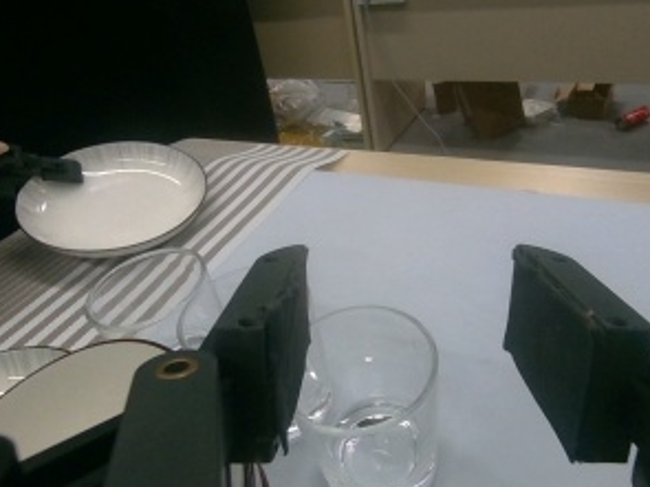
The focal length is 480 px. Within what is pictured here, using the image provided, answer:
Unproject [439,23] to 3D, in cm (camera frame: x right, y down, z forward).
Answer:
(38.7, -74.2, 159.0)

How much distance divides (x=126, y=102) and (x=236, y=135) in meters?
0.419

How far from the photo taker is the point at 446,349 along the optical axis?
318 millimetres

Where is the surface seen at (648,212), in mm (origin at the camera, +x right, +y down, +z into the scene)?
(278, -27, 388)

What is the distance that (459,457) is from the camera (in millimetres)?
256

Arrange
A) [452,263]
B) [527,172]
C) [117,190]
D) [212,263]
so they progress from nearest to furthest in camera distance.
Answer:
[452,263] < [212,263] < [527,172] < [117,190]

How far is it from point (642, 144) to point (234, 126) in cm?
151.7

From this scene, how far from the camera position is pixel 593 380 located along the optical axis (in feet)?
0.220

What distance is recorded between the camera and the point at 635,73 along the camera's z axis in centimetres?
140.3

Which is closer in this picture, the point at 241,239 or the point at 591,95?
the point at 241,239

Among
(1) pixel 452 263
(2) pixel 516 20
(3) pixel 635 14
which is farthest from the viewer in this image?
(2) pixel 516 20

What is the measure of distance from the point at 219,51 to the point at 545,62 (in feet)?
3.350

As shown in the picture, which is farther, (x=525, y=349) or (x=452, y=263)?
(x=452, y=263)

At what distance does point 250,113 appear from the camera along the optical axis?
61.31 inches

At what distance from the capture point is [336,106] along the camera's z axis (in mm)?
2404

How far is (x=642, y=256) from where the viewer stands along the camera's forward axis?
0.348 m

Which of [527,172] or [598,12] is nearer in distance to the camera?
[527,172]

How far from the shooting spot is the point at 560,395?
0.250 feet

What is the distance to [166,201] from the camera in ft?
1.774

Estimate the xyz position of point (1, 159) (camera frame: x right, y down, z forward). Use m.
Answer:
(-0.310, -0.080, 0.487)

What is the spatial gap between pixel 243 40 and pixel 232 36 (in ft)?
0.138

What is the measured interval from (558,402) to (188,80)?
1370mm

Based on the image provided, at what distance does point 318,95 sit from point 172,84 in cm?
139.3
